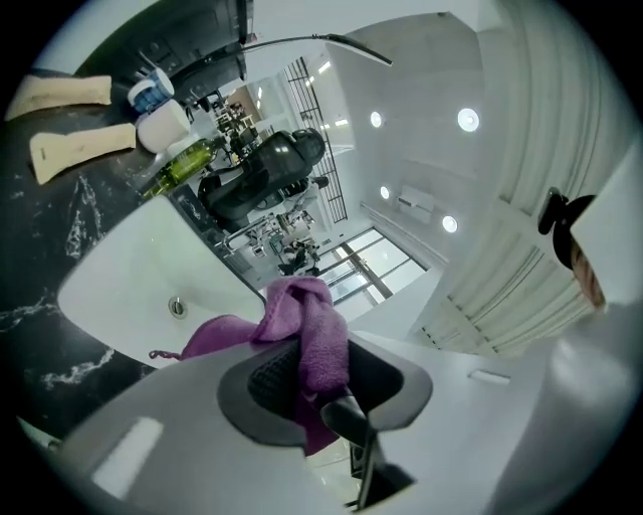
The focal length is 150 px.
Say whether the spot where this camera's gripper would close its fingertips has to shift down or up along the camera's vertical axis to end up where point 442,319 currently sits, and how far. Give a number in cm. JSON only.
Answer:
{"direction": "down", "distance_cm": 123.1}

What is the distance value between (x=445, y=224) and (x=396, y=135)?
10.267 feet

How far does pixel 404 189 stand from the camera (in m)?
4.648

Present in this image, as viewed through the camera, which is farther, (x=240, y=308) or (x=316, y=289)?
(x=240, y=308)

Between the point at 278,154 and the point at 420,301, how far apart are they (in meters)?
4.623

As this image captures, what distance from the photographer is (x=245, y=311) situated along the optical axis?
1.390 feet

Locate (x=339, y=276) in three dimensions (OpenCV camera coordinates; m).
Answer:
(0.636, 0.760, 5.562)

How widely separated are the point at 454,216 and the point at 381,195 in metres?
3.050

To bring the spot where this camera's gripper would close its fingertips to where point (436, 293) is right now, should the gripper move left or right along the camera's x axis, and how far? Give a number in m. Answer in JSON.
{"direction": "right", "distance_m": 1.896}

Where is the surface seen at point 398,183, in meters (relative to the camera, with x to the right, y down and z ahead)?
(2.742, -2.594, 4.807)

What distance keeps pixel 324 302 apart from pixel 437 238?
5.714 m

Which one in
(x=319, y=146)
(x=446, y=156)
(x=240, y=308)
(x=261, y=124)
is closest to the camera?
(x=240, y=308)

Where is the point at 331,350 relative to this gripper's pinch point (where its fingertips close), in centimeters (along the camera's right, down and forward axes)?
(-0.3, 0.4, -2.7)

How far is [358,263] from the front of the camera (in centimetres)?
569.6

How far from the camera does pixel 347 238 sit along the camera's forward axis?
6.680 meters

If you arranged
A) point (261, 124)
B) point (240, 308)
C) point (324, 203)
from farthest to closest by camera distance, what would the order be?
1. point (324, 203)
2. point (261, 124)
3. point (240, 308)

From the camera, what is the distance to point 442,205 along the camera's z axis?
3683 mm

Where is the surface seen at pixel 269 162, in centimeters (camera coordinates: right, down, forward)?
(-31.6, -56.6, 80.8)

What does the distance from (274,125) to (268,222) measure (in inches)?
210.52

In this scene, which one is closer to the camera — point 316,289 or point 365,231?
point 316,289

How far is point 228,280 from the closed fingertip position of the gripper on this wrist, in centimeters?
39.2

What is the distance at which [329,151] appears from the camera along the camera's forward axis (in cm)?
489.1

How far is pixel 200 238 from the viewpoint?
0.308 m

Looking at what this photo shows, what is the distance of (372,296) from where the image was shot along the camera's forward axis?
4.728 meters

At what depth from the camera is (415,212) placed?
4.697m

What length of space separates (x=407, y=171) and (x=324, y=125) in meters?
3.281

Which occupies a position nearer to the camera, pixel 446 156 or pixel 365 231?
pixel 446 156
